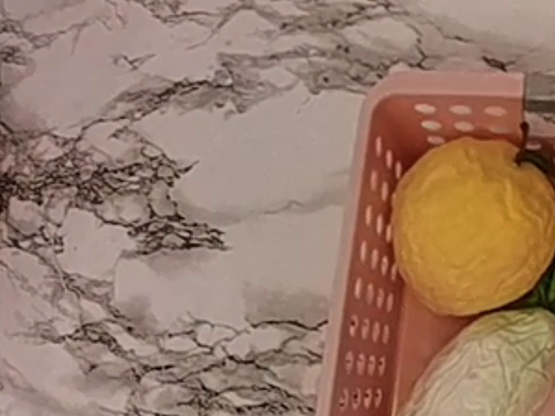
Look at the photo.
<question>Is the spot at <82, 179> farther from the camera than the spot at <526, 77>, or is it the other way around?</question>
<answer>The spot at <82, 179>.</answer>
<question>Is the spot at <173, 225> nearer to the point the photo was taken from than the spot at <407, 350>? Reply YES or NO.</question>
<answer>NO</answer>
<question>From the camera, how far is the spot at <333, 320> (m)?</question>
<answer>Estimated at 0.236 m.</answer>
